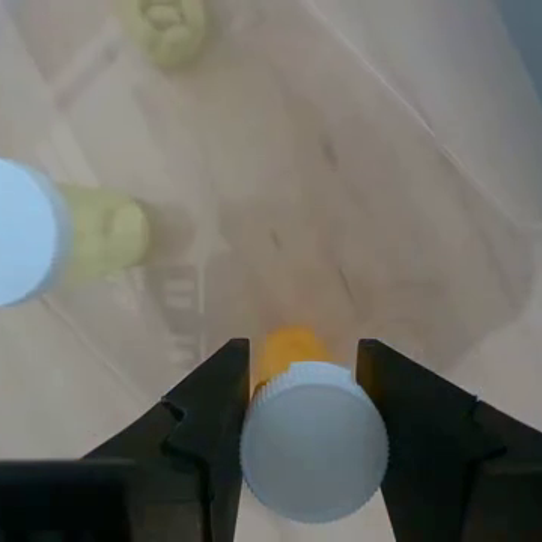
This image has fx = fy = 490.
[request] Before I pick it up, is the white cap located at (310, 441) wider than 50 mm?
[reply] no
